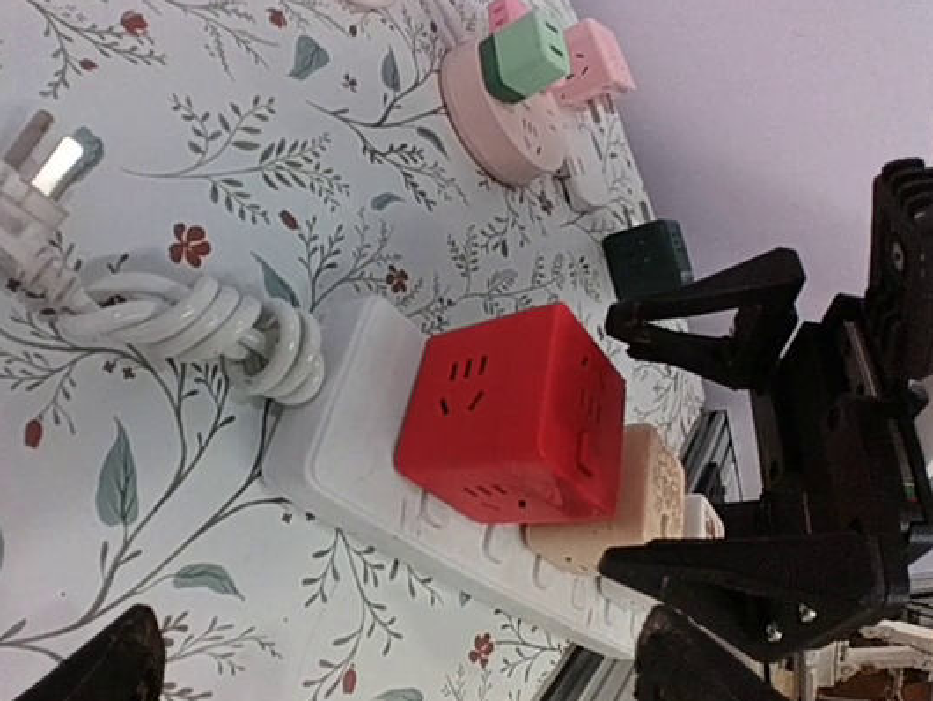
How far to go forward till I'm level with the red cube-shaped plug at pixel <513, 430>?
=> About 8.8 cm.
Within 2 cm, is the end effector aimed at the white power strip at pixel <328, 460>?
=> Nope.
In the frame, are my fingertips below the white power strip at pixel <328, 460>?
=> Yep.
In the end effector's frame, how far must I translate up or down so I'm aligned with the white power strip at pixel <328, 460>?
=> 2.6 cm down.
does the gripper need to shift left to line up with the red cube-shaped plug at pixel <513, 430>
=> Nope.
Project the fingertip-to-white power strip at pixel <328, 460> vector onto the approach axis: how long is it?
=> About 9.1 cm.
